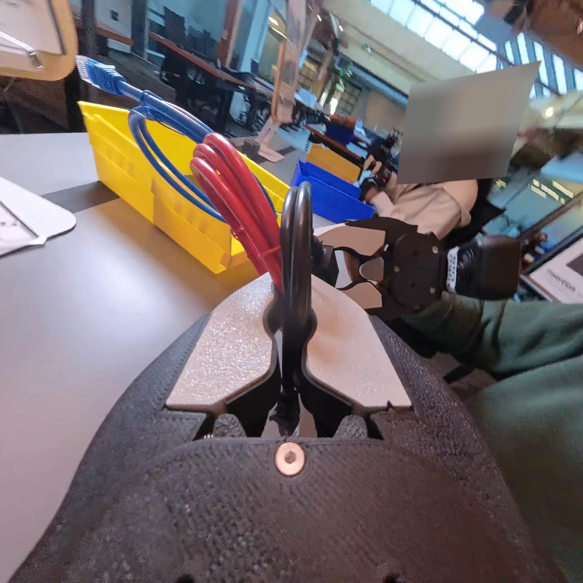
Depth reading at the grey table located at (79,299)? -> Looks like 24.5 cm.
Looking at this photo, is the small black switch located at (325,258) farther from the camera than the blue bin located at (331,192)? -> no
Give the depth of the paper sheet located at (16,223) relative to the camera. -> Somewhere near 27.0 cm.
